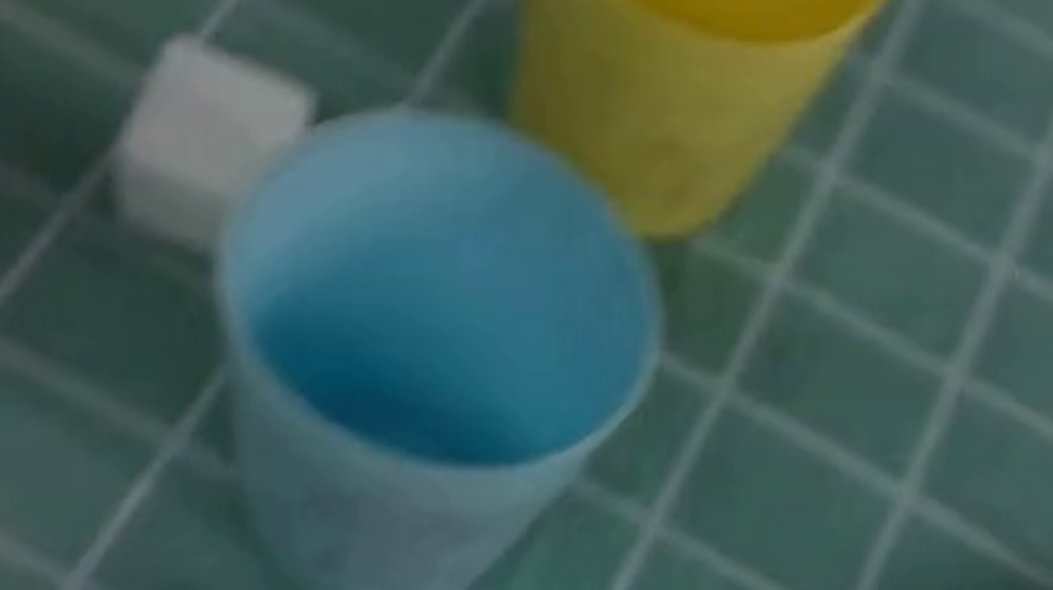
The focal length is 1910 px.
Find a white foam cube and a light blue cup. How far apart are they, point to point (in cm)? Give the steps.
White foam cube: pixel (217, 115), depth: about 42.7 cm
Light blue cup: pixel (442, 315), depth: about 41.0 cm
Offset across the image: about 6.9 cm
Depth offset = 42.7 - 41.0 = 1.7 cm
Straight-line distance = sqrt(offset across the image^2 + depth offset^2) = sqrt(6.9^2 + 1.7^2) = 7.1 cm
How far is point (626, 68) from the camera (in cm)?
41.5
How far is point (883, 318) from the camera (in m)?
0.50
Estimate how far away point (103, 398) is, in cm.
43.0
